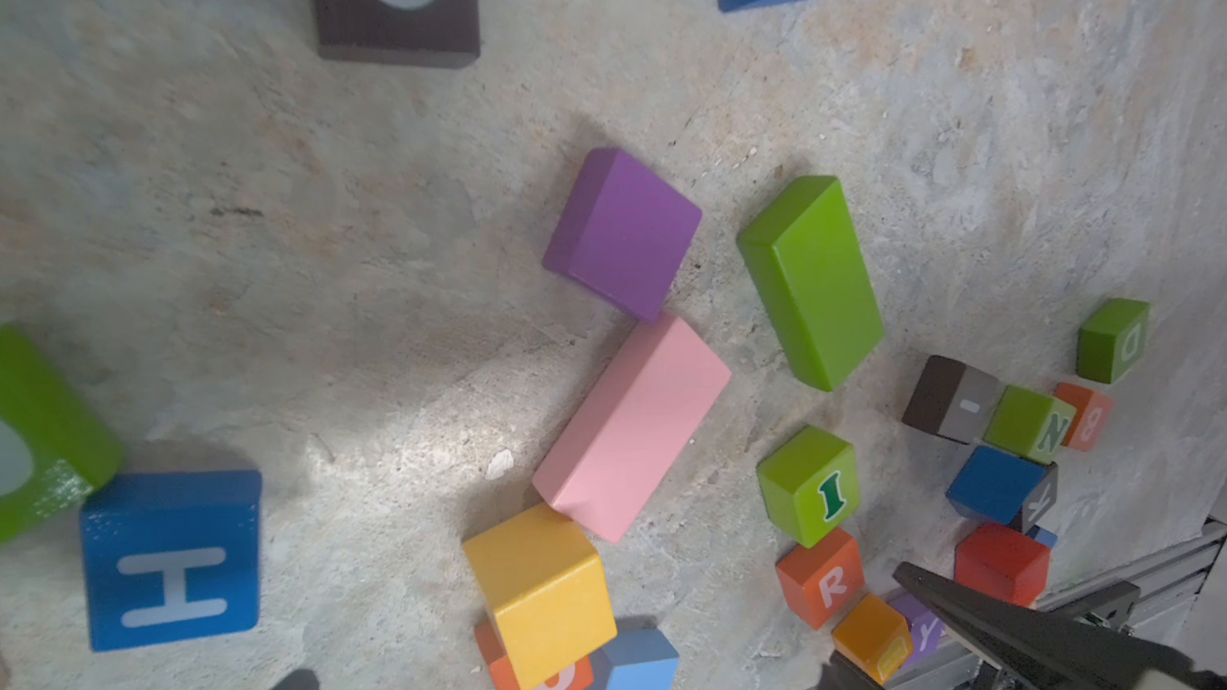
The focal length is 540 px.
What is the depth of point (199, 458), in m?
0.116
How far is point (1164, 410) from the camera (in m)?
0.358
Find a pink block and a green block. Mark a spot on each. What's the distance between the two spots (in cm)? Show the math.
Pink block: pixel (639, 417), depth ≈ 14.6 cm
Green block: pixel (799, 246), depth ≈ 15.4 cm
Gap in the image plane ≈ 6.5 cm
Depth gap = 15.4 − 14.6 = 0.8 cm
Total distance = √(gap in the image plane² + depth gap²) = √(6.5² + 0.8²) = 6.5 cm
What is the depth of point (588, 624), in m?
0.140
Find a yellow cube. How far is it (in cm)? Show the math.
Position in the image: (538, 567)
Edges: (491, 615), (602, 570)
Size in the image = √((602 − 491)² + (615 − 570)²) = 120 px
Actual size ≈ 2.9 cm
Depth = focal length × actual size / size in the image = 540 × 2.9 / 120 = 13.1 cm
